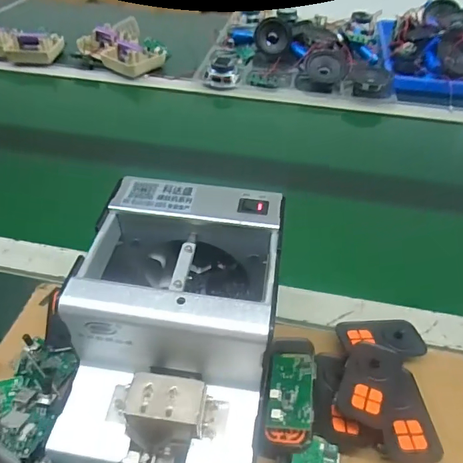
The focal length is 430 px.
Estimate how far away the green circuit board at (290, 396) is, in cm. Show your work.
Edge pixels: (292, 353), (289, 429)
Physical size: about 5.6 cm
Size in pixels = sqrt((292 - 289)^2 + (429 - 353)^2) = 76 px
Depth = focal length * physical size / size in pixels = 430 * 5.6 / 76 = 31.7 cm
